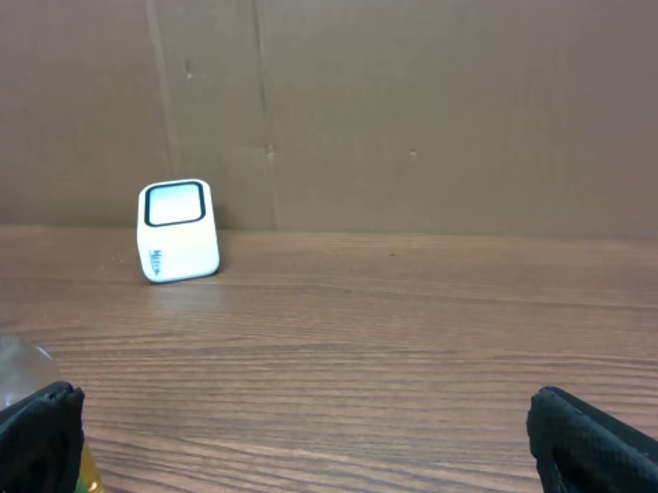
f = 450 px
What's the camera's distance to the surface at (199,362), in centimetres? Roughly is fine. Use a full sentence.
The estimated depth of the surface at (199,362) from the camera is 39 cm.

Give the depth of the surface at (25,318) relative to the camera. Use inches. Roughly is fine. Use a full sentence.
The z-distance from the camera to the surface at (25,318) is 18 in.

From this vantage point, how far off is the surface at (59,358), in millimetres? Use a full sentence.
The surface at (59,358) is at a depth of 401 mm.

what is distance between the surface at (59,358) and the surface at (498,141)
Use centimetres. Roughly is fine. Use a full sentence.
The real-world distance between the surface at (59,358) and the surface at (498,141) is approximately 54 cm.

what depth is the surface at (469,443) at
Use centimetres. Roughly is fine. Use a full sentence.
The surface at (469,443) appears at a camera distance of 31 cm.

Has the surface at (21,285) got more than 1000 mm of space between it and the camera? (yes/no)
no

